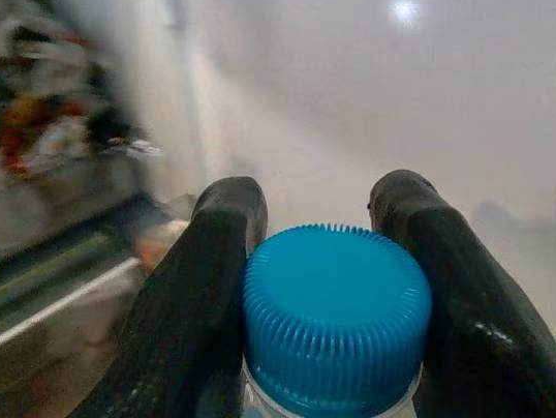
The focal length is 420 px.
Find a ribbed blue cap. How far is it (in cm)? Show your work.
Pixel: (339, 299)
Edge pixels: (245, 321), (428, 321)
Size in the image = 428 - 245 = 183 px
Physical size ≈ 2.7 cm
Depth = focal length * physical size / size in the image = 420 * 2.7 / 183 = 6.2 cm
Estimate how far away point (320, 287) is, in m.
0.063
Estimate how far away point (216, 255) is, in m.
0.064
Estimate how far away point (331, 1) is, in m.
0.259
